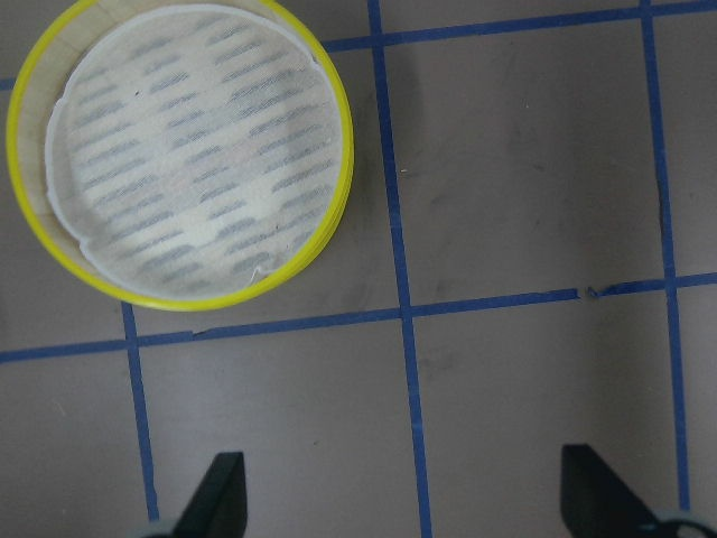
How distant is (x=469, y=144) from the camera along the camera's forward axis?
456mm

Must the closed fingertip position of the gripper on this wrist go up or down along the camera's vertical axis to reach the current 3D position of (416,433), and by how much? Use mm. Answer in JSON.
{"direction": "down", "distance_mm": 91}

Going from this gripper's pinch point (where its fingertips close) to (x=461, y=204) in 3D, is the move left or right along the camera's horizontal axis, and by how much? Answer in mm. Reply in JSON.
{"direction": "right", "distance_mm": 74}

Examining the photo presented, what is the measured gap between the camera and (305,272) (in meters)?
0.459

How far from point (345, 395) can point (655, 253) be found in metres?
0.305

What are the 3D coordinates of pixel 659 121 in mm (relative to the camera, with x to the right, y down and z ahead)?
(259, -127, 455)

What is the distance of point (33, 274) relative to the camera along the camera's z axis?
0.457 m

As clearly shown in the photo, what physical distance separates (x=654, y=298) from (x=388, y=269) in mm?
241

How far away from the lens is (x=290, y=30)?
1.148ft

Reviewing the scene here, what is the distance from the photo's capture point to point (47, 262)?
45.6cm

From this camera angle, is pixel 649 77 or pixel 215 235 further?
pixel 649 77

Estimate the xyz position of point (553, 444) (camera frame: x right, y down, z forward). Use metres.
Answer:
(0.171, 0.162, 0.469)

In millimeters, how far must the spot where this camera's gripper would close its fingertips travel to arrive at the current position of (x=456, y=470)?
342

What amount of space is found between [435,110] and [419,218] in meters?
0.095

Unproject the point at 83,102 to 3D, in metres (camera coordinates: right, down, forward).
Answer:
(-0.198, -0.114, 0.362)

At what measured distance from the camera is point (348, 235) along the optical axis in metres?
0.458

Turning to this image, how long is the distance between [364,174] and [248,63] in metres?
0.138

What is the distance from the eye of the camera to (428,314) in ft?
1.517

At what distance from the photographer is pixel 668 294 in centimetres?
46.3

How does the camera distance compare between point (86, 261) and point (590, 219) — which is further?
point (590, 219)

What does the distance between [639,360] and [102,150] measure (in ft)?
1.557

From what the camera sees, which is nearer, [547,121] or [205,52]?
[205,52]

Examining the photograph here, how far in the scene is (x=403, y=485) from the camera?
469 millimetres

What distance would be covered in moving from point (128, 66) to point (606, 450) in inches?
19.89

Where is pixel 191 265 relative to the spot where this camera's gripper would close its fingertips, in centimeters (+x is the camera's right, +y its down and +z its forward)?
(-13.6, -6.0, 21.1)
